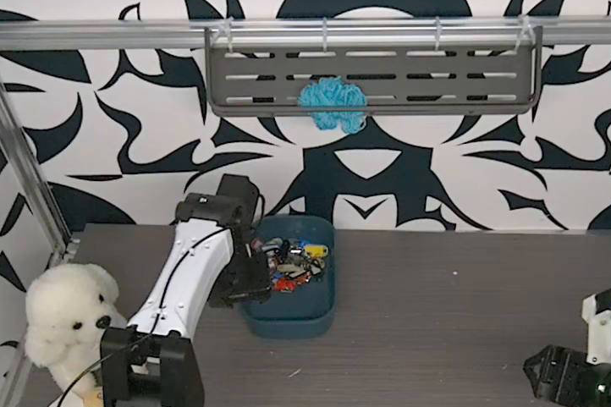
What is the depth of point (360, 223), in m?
1.245
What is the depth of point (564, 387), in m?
0.735
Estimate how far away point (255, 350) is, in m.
1.062
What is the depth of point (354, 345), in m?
1.073
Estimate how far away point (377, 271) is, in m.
1.199
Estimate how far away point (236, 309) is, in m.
1.032
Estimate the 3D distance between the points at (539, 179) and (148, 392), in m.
0.829
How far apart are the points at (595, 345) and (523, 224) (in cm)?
55.6
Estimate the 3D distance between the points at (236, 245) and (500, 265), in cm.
60.5
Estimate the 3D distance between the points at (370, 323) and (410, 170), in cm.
29.1
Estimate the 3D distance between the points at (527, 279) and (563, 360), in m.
0.495
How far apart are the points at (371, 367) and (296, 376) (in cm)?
12.2
